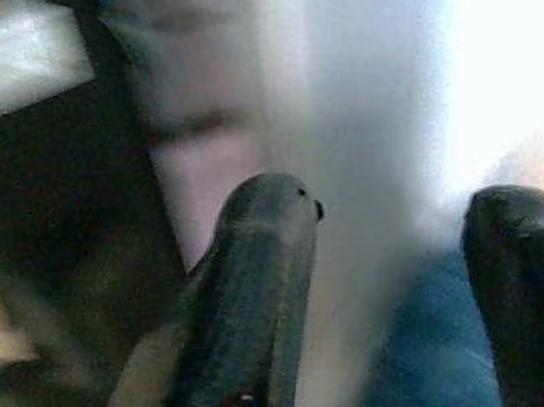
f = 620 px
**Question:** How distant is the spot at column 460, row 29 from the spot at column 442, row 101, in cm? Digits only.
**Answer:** 3.0

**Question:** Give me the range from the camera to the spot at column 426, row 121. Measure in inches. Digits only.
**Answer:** 8.9

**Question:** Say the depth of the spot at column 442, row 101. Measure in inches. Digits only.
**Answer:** 8.4

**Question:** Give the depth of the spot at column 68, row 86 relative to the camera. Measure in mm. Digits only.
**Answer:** 364

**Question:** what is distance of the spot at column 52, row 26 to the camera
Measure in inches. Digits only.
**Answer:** 13.3

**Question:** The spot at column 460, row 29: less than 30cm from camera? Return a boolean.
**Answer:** True

